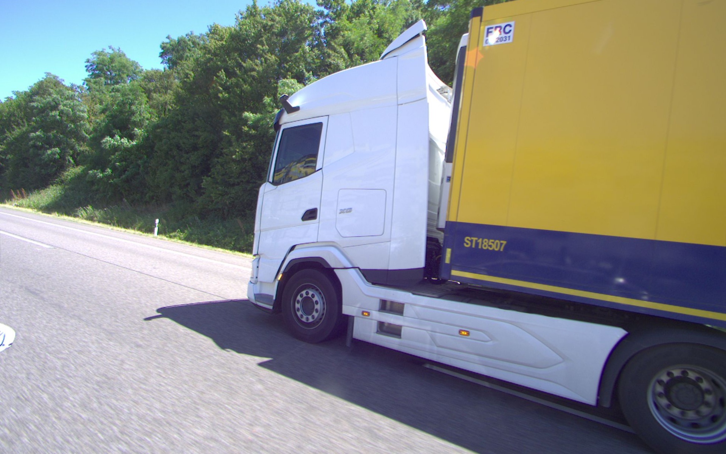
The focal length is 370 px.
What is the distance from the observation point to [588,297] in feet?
10.9

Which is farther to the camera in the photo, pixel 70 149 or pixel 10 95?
pixel 10 95

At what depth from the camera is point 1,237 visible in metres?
12.6

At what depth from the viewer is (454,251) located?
13.5 ft

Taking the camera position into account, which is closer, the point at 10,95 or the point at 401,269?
the point at 401,269

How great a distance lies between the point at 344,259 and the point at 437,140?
185 centimetres

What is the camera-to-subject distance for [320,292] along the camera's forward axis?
16.3ft

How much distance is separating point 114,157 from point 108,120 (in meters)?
3.56

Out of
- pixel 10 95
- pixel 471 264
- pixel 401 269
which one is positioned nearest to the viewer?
pixel 471 264

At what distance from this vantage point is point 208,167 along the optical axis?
29327mm

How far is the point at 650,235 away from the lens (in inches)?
127

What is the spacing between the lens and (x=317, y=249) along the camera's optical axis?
5097 millimetres

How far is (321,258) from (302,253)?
15.6 inches

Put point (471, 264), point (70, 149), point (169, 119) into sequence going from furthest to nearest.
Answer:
point (70, 149), point (169, 119), point (471, 264)

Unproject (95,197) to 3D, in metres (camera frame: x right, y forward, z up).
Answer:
(-25.49, 35.35, 3.64)

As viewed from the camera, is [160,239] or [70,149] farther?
[70,149]

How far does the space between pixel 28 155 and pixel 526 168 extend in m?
55.9

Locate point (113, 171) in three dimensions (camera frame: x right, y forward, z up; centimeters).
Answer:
(-2161, 3209, 547)

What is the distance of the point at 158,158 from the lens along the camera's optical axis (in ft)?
99.0

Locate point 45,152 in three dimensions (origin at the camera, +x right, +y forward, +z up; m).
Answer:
(-35.47, 41.45, 9.07)

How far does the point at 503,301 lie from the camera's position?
4535 mm

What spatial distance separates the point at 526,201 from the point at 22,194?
172 feet

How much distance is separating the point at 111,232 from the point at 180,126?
11.1m
